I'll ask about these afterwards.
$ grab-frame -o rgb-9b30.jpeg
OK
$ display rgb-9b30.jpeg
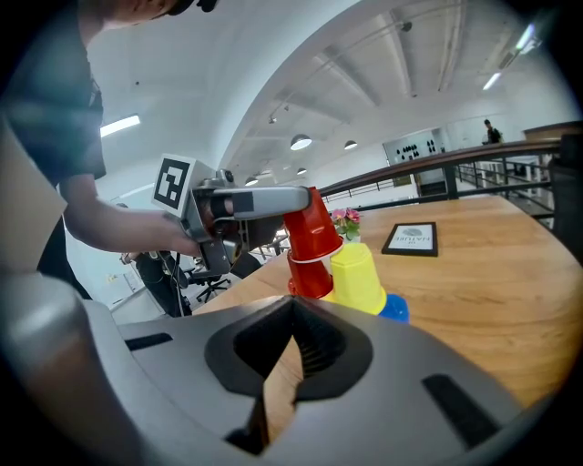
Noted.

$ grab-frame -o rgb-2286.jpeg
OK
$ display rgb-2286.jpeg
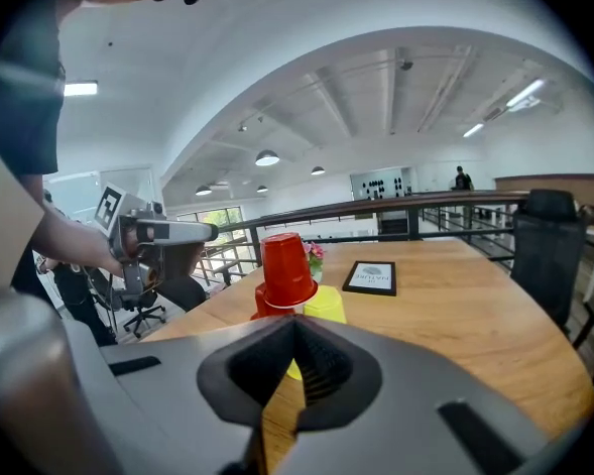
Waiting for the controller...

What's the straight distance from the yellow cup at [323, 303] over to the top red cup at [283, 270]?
0.06 m.
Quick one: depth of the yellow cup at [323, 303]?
0.16 m.
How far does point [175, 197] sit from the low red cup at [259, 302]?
5.72 m.
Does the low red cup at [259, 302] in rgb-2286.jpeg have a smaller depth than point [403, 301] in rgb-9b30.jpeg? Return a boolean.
False
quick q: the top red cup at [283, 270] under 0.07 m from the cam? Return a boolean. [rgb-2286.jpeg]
False
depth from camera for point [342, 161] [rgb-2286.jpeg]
5.30 m.
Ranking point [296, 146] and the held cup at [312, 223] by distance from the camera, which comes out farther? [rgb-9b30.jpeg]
Point [296, 146].
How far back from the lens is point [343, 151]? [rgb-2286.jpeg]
5.03 m.
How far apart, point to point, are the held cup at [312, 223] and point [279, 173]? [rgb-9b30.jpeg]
6.39 m.
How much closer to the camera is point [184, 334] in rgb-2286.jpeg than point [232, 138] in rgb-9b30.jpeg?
1.37 m.
